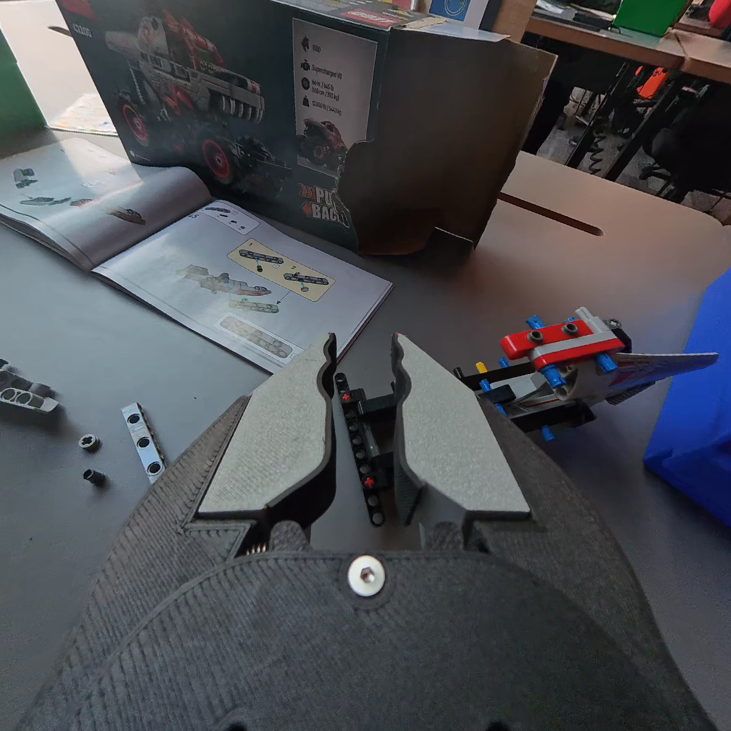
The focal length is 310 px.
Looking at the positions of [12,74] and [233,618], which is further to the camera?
[12,74]

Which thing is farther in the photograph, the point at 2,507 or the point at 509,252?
the point at 509,252

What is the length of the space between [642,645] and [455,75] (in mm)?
269

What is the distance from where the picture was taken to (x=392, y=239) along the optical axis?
0.28 meters

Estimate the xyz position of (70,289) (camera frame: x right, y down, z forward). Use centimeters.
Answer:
(-21.1, -5.4, 21.9)

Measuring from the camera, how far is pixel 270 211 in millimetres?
287

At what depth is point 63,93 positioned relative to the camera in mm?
384

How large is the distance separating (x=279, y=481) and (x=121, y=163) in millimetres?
402

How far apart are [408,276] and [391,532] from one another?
0.20 meters

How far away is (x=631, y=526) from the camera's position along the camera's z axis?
174mm

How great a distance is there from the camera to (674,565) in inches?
6.52

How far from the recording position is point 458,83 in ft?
0.65

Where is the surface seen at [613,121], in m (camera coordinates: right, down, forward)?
(2.164, -2.128, 2.672)

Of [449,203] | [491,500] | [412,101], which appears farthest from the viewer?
[449,203]

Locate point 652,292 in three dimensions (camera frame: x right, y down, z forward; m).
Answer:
(0.285, -0.073, 0.305)

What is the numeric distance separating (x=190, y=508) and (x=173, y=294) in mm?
207

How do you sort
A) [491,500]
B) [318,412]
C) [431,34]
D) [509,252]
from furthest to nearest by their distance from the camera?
[509,252] > [431,34] > [318,412] > [491,500]

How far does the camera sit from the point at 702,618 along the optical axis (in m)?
0.15

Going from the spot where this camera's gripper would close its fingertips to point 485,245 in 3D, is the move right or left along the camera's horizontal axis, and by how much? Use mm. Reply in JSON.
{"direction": "right", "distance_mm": 123}

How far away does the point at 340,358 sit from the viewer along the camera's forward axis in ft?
0.70

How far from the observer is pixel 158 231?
10.28 inches

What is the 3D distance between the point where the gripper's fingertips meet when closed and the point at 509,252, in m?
0.24

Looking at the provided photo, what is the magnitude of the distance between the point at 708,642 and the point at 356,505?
18.1 centimetres

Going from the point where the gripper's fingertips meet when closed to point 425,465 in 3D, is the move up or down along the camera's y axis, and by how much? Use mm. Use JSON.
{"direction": "down", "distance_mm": 38}

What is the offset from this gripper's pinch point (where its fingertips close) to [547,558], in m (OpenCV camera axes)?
(0.034, 0.049, -0.097)

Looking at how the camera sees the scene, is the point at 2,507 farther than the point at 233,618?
Yes

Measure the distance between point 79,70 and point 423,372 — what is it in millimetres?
669
